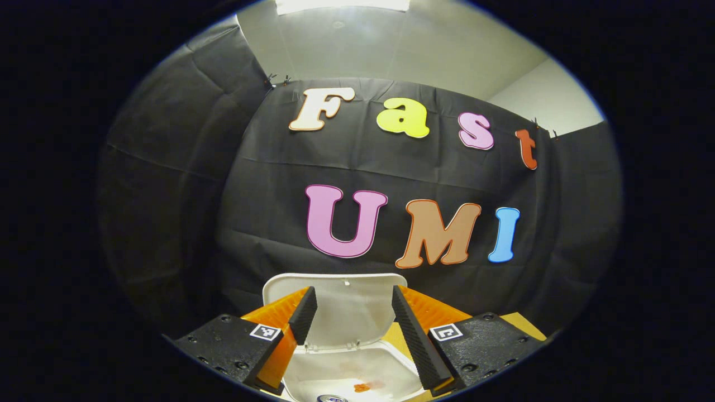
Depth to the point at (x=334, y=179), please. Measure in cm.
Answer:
Approx. 62.5 centimeters
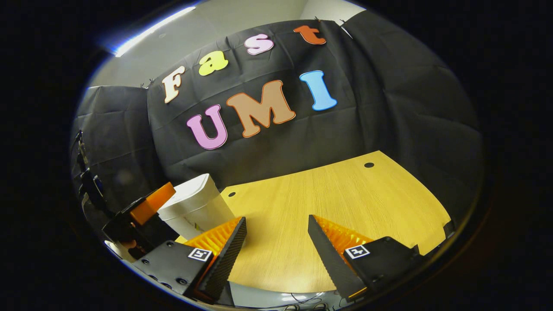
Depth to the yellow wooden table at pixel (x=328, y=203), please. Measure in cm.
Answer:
Approx. 51.4 centimeters
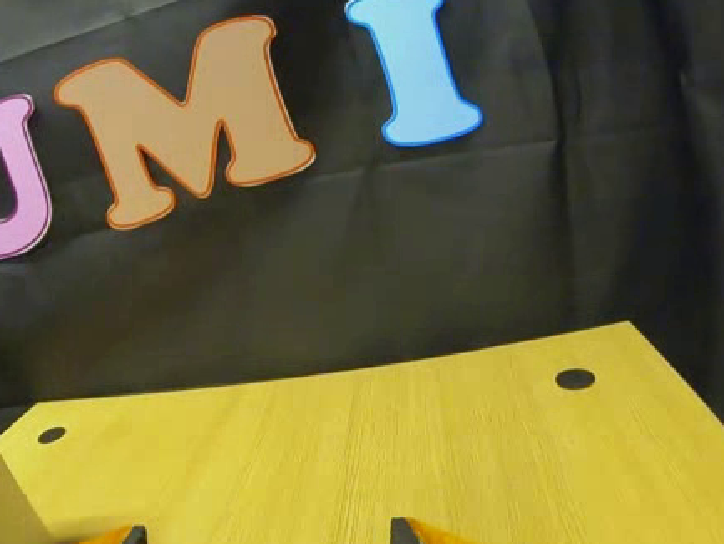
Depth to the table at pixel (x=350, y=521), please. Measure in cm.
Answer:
Approx. 51.2 centimeters
